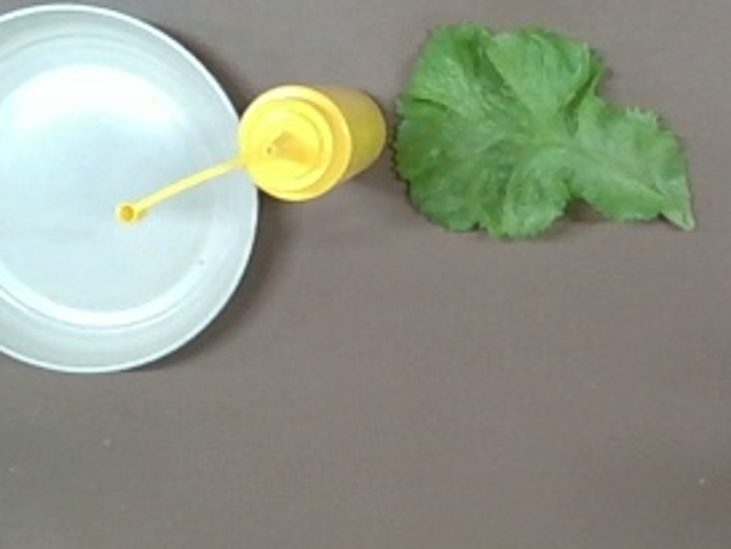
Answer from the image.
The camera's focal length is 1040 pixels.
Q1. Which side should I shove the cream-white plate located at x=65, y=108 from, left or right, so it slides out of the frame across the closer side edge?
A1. right

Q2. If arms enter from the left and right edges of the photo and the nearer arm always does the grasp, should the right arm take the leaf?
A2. yes

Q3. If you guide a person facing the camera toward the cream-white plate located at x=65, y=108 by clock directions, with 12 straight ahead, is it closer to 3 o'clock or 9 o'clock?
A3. 3 o'clock

